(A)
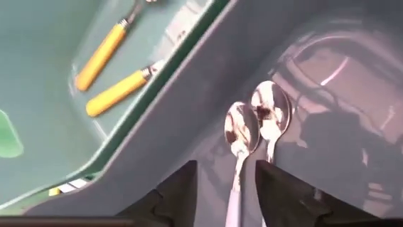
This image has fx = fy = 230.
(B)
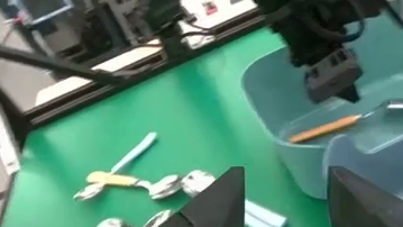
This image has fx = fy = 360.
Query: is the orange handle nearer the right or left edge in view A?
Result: left
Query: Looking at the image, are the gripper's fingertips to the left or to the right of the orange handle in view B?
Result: left
